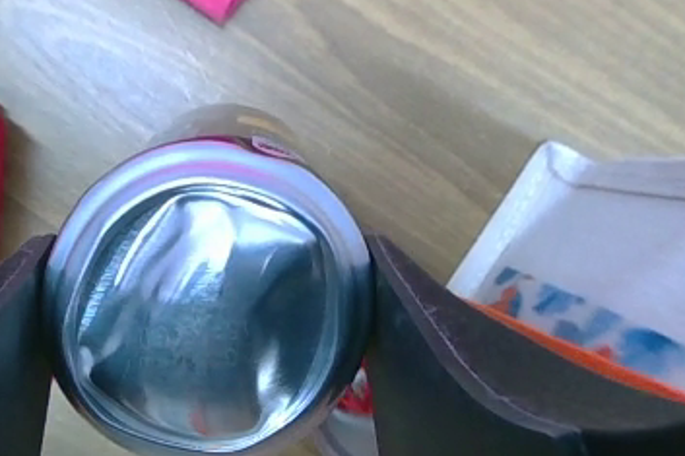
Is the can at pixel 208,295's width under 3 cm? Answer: No.
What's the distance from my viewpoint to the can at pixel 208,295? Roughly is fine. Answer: Roughly 5 in.
